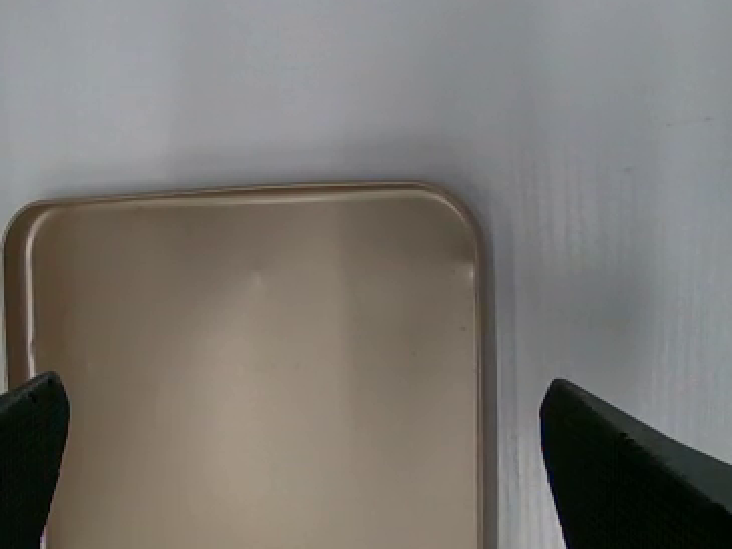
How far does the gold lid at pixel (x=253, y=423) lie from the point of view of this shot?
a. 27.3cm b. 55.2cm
a. 27.3cm
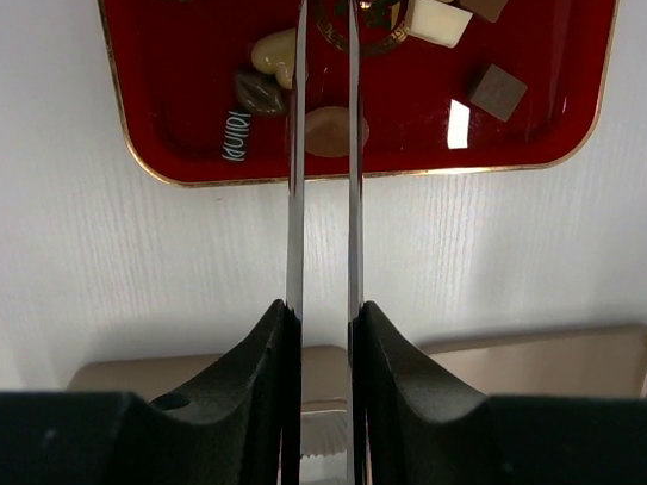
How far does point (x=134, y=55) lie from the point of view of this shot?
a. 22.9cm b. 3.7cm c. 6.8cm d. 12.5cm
a. 22.9cm
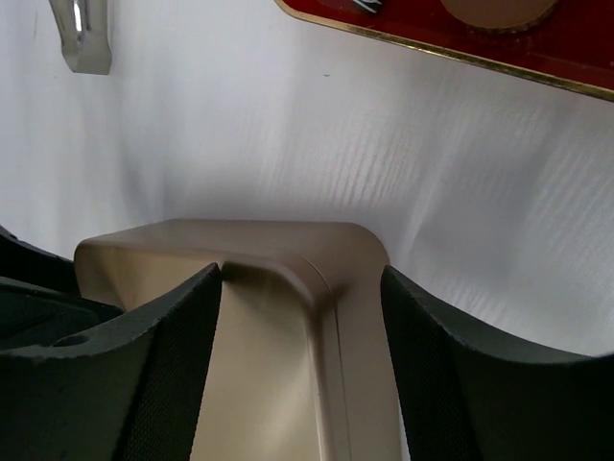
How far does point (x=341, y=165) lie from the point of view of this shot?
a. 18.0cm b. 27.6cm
a. 18.0cm
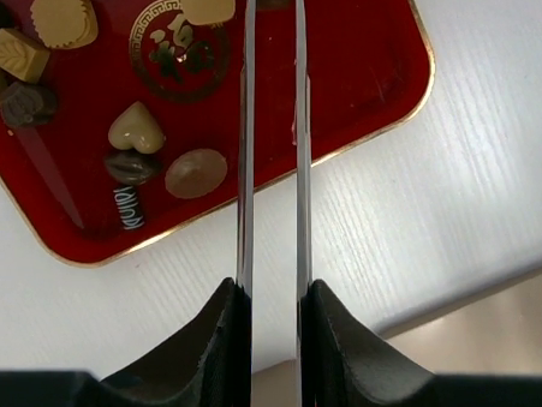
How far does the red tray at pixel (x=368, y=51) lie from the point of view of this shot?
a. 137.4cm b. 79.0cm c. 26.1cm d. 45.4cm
c. 26.1cm
